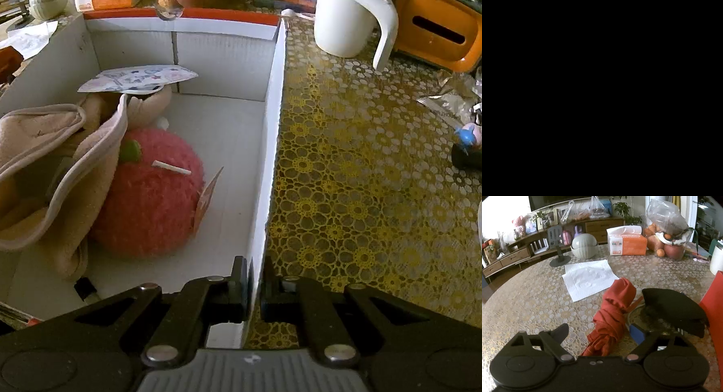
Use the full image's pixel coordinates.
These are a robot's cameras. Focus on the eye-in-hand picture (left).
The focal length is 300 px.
Operator: Find the depth of the beige towel at (89,194).
A) 0.389 meters B) 0.081 meters C) 0.177 meters
Robot: C) 0.177 meters
Operator: Find the depth of the sticker sheet at (137,77).
A) 0.663 meters B) 0.242 meters C) 0.400 meters D) 1.097 meters
Robot: B) 0.242 meters
Operator: Find the depth of the orange box at (441,27).
A) 0.332 meters B) 0.166 meters
Robot: A) 0.332 meters
Operator: Find the depth of the white mug at (352,18).
A) 0.232 meters B) 0.328 meters C) 0.463 meters
Robot: B) 0.328 meters
Operator: Find the depth of pixel (252,127).
A) 0.297 meters B) 0.167 meters
Robot: A) 0.297 meters
Operator: Find the depth of pixel (223,83).
A) 0.298 meters B) 2.501 meters C) 0.606 meters D) 1.231 meters
Robot: A) 0.298 meters
Operator: What is the distance between the camera and pixel (352,72)?
A) 0.370 meters B) 0.171 meters C) 0.803 meters D) 0.079 meters
Robot: A) 0.370 meters
Operator: please estimate depth for pixel (426,180)
A) 0.513 meters B) 0.083 meters C) 0.153 meters D) 0.280 meters
Robot: D) 0.280 meters
